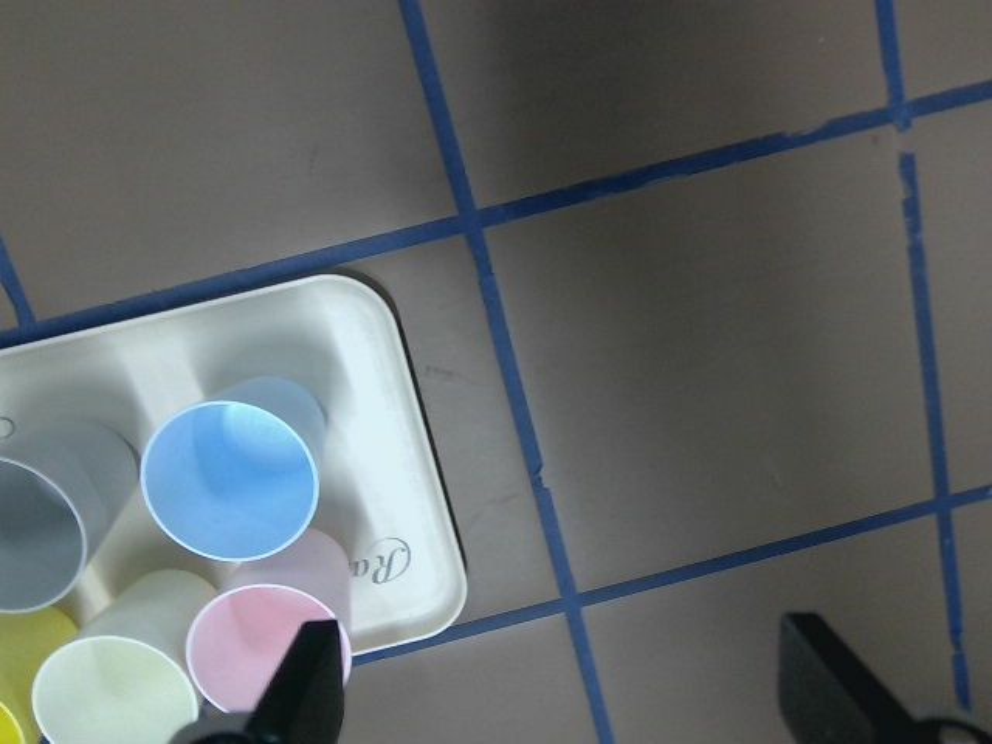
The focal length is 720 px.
The fingertips would come level with the pale blue IKEA cup after a forward move of 22.3 centimeters.
Compared with the jaws, the pale blue IKEA cup is off to the left.
